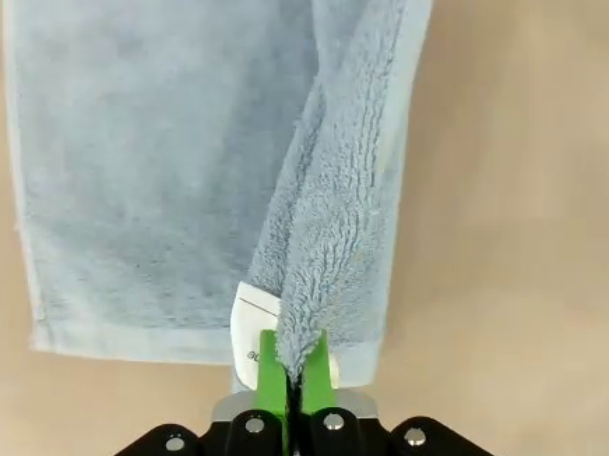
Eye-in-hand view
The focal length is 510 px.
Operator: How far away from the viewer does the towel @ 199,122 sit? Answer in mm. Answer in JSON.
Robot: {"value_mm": 213}
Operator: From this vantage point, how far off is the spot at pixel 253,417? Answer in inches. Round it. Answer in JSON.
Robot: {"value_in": 4}
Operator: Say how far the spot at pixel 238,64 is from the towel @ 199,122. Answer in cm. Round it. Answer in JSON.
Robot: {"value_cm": 3}
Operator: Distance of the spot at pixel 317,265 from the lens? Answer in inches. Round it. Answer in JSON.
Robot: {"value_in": 5}
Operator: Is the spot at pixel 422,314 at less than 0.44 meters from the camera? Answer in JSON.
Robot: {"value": true}
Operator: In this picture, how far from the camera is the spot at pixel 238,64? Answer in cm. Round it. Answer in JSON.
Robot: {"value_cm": 21}
